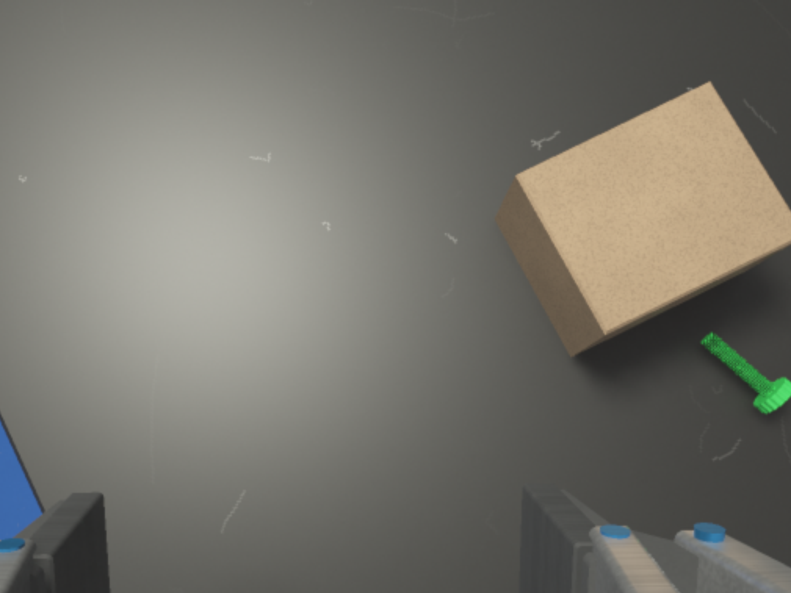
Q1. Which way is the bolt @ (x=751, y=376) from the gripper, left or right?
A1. right

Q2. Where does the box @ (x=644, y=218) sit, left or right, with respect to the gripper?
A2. right

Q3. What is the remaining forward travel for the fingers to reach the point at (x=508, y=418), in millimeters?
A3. 93

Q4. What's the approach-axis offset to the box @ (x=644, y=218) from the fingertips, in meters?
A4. 0.074

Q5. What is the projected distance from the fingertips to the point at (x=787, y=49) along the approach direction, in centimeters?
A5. 12.8

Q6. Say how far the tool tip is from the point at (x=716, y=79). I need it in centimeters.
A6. 21.8

